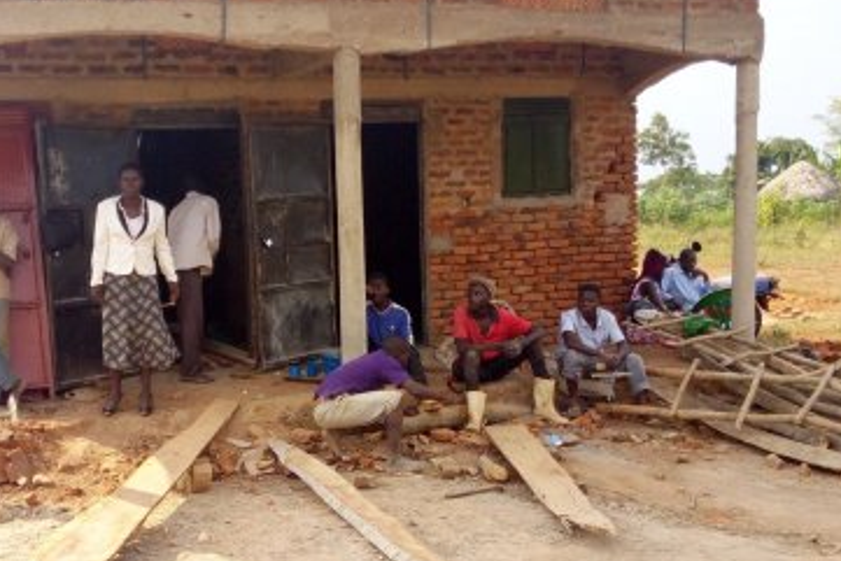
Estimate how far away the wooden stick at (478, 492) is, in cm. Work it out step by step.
Edge pixels: (443, 496), (504, 486)
Actual size ≈ 34.5 cm
Apparent size = √((504 − 443)² + (496 − 486)²) = 62 px
Focal length ≈ 1060 px
Distance from the camera = focal length × actual size / apparent size = 1060 × 34.5 / 62 = 589.8 cm
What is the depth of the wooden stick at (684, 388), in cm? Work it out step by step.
Edge pixels: (695, 358), (673, 418)
Actual size ≈ 43.9 cm
Apparent size = √((695 − 673)² + (418 − 358)²) = 64 px
Distance from the camera = focal length × actual size / apparent size = 1060 × 43.9 / 64 = 727.1 cm
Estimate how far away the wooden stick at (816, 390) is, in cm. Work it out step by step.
Edge pixels: (837, 362), (797, 422)
Actual size ≈ 46.8 cm
Apparent size = √((837 − 797)² + (422 − 362)²) = 72 px
Distance from the camera = focal length × actual size / apparent size = 1060 × 46.8 / 72 = 689.0 cm
